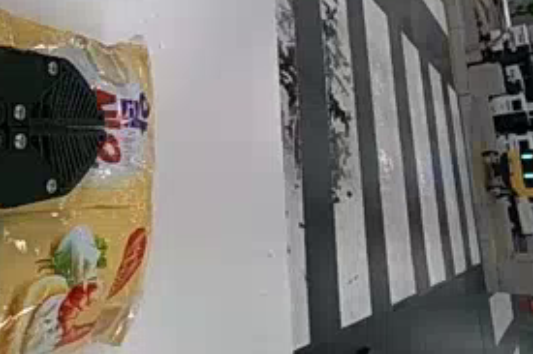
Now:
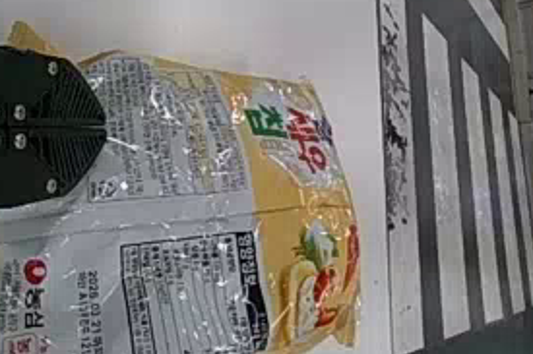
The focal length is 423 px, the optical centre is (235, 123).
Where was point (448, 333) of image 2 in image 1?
[395, 299]
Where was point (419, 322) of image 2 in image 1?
[367, 291]
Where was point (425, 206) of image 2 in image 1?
[369, 178]
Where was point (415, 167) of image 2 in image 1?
[359, 140]
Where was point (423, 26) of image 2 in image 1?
[363, 1]
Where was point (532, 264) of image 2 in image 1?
[472, 227]
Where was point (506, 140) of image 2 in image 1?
[446, 111]
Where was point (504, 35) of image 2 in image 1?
[443, 11]
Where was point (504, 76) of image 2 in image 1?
[443, 50]
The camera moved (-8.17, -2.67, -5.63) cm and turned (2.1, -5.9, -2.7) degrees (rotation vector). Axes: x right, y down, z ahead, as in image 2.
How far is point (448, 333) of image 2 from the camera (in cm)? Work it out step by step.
Same point in image 1: (395, 299)
Lens distortion: small
Without the rotation = (395, 299) rotated by (-2.1, 5.9, 2.7) degrees = (441, 335)
Disparity in x = 441 - 448 = -7 px, too small to triangulate
Depth ~ 261.0 cm
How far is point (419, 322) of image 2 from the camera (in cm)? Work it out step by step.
Same point in image 1: (367, 291)
Lens distortion: small
Without the rotation = (367, 291) rotated by (-2.1, 5.9, 2.7) degrees = (410, 324)
Disparity in x = 410 - 419 = -9 px, too small to triangulate
Depth ~ 232.9 cm
